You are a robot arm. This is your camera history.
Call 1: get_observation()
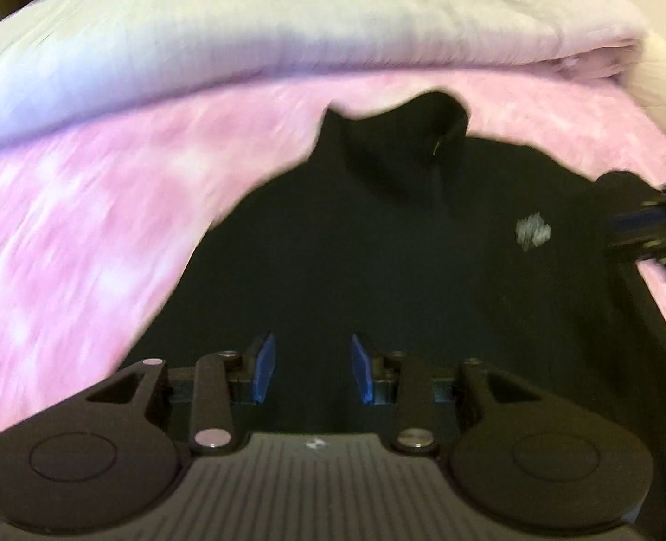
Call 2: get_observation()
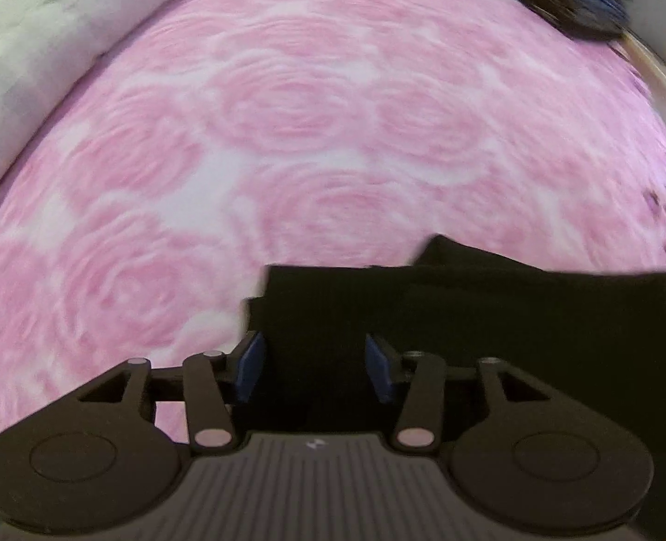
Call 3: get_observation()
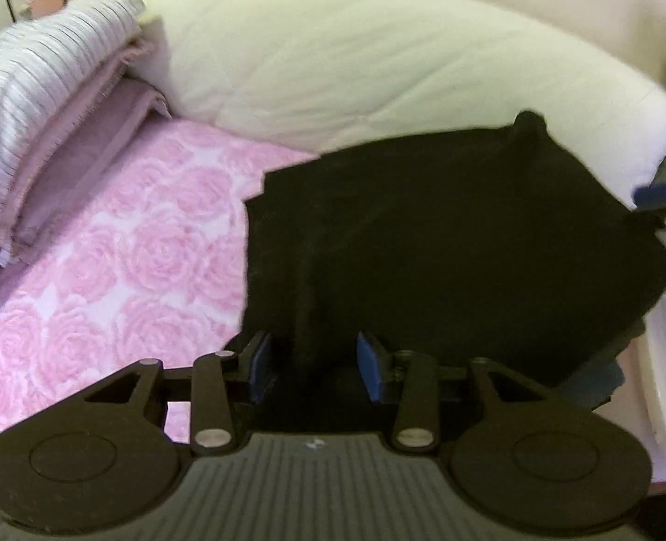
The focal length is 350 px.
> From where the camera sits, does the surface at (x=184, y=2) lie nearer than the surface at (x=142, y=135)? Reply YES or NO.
YES
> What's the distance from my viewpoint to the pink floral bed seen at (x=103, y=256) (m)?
0.437 m
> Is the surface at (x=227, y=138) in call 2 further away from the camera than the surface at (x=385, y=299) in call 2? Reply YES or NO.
YES
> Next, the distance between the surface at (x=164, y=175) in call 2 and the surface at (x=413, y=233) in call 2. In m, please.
0.180 m
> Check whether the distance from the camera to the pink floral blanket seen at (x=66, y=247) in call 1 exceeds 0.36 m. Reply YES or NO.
NO
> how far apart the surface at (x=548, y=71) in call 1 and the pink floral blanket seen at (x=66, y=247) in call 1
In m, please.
0.926 m
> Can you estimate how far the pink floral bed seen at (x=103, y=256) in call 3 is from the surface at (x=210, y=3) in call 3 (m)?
0.445 m
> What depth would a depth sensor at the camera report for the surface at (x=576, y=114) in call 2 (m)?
0.300 m
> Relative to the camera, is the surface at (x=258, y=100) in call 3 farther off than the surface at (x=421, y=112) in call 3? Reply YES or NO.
YES
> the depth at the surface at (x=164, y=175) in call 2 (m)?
0.223 m
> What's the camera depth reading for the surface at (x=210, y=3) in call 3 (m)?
0.416 m
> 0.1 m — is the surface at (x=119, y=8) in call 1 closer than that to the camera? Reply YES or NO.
NO
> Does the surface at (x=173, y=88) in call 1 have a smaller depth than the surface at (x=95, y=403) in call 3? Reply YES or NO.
NO
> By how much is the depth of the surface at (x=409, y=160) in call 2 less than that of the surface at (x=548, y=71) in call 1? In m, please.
0.342 m
